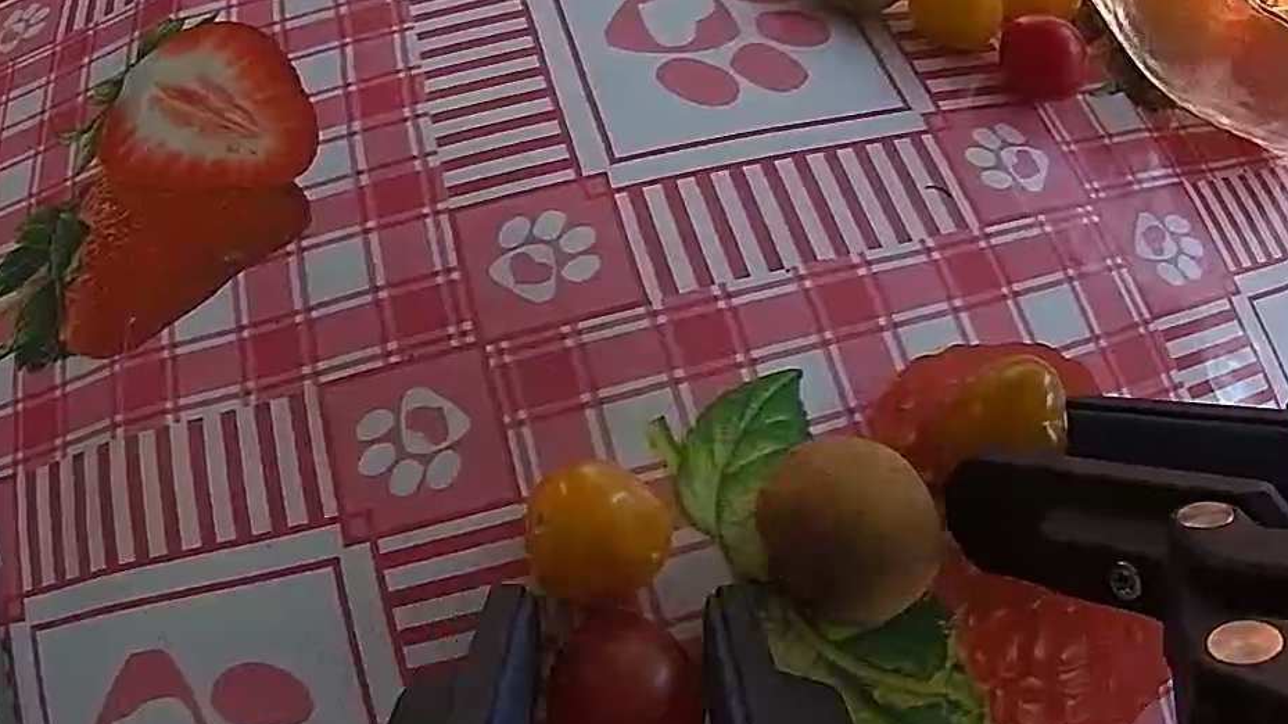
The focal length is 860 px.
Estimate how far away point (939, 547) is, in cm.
12.1
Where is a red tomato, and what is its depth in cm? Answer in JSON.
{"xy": [624, 694], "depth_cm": 10.9}
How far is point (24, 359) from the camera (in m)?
0.145
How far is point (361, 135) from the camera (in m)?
0.162
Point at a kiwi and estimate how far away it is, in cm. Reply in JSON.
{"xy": [846, 513], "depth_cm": 11.7}
